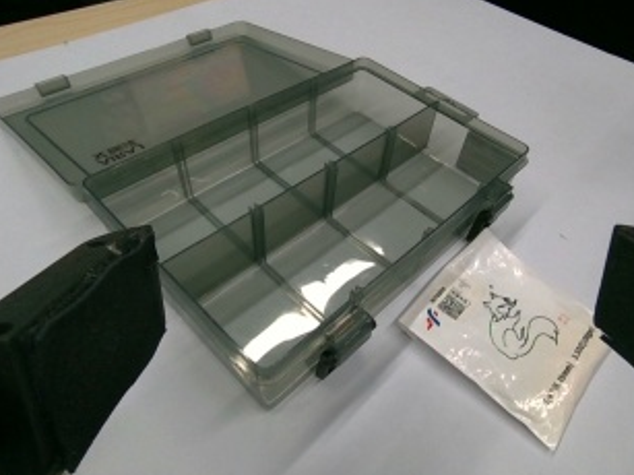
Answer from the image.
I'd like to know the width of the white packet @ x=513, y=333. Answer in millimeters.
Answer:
83 millimeters.
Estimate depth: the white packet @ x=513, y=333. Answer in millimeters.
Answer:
214 millimeters.
